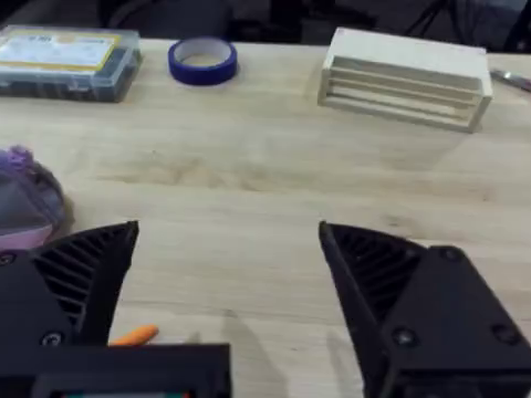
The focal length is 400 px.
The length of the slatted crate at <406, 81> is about 185 millimetres.
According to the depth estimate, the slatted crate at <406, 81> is 483 millimetres from the camera.
